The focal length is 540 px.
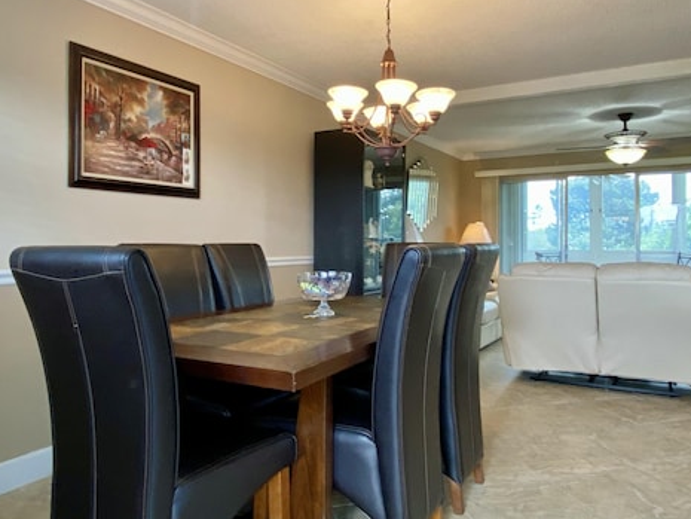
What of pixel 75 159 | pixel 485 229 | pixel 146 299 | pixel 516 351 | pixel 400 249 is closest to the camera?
pixel 146 299

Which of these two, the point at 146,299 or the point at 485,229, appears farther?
the point at 485,229

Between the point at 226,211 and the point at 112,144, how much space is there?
3.03ft

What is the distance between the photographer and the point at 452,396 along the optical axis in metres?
2.04

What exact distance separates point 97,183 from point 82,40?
2.28 feet

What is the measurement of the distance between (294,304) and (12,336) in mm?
1245

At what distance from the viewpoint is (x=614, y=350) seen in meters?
3.69

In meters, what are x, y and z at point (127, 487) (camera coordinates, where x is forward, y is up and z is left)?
(1.22, -0.51, 0.49)

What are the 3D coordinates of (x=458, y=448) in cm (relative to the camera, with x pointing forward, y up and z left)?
(205, -72, -43)

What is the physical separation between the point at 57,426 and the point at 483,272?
1579 mm

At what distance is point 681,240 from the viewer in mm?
6653

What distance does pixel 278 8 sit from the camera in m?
2.84

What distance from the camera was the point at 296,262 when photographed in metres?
4.14

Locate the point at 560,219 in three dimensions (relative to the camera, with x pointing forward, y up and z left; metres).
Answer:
(7.36, 0.56, -3.00)

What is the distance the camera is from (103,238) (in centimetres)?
274

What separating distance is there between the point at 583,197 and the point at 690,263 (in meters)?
1.52

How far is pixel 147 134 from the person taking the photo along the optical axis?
292cm

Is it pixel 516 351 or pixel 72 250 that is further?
pixel 516 351

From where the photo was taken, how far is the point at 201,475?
1329mm

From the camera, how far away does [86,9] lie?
264 centimetres

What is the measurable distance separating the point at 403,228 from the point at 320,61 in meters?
1.57

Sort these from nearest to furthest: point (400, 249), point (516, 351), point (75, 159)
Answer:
point (75, 159) → point (400, 249) → point (516, 351)

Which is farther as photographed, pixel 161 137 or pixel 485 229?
pixel 485 229
